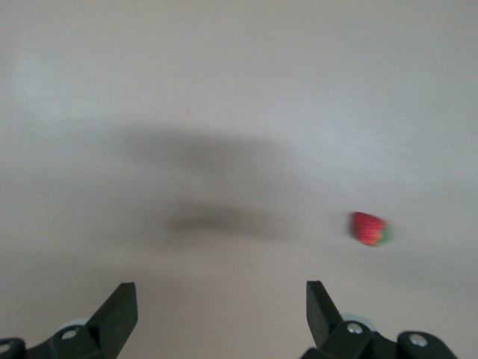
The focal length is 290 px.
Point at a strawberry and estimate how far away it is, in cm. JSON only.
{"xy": [370, 231], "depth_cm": 29.4}
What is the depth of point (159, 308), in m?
0.341
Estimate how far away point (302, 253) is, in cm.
31.7
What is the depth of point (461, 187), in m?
0.293
